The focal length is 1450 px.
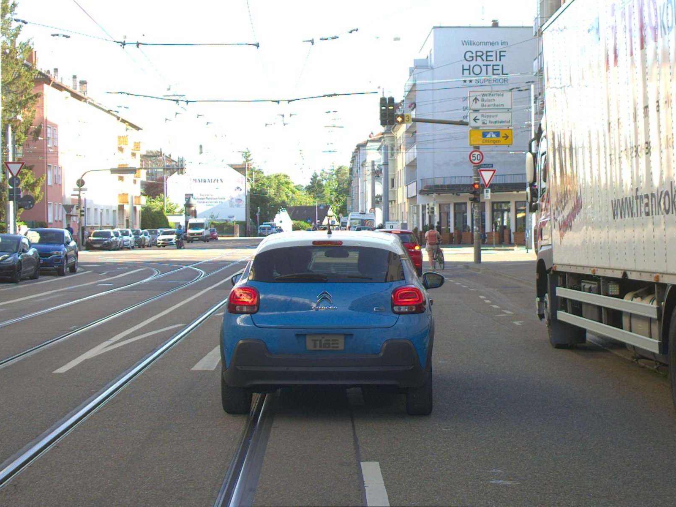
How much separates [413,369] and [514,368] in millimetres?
5427

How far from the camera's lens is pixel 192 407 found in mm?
12245

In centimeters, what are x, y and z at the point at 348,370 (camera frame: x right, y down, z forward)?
(8, 87, 1077)

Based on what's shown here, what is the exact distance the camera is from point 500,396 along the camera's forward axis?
1335cm

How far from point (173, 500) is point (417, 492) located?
56.5 inches

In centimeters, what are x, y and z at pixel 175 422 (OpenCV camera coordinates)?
(-128, 132, 1142)

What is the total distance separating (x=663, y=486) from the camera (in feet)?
29.4

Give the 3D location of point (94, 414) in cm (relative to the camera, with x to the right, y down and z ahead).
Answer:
(-201, 132, 1199)

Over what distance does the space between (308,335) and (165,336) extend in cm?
952

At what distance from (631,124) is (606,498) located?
17.0 ft

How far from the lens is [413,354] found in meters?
10.8

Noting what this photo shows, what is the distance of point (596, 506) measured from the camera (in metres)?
8.29

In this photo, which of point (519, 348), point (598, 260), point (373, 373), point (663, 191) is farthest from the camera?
point (519, 348)

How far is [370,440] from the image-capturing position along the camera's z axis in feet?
34.4

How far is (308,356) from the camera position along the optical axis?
35.3 feet

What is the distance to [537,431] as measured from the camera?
11174 millimetres

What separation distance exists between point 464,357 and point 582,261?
6.45ft

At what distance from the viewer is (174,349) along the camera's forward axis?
59.2 ft

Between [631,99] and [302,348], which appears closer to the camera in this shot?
[302,348]

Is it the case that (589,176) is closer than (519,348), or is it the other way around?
(589,176)

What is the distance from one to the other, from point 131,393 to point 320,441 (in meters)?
3.76

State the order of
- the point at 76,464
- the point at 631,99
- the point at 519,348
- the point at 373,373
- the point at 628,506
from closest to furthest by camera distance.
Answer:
the point at 628,506, the point at 76,464, the point at 373,373, the point at 631,99, the point at 519,348

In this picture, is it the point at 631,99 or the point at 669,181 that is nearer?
the point at 669,181
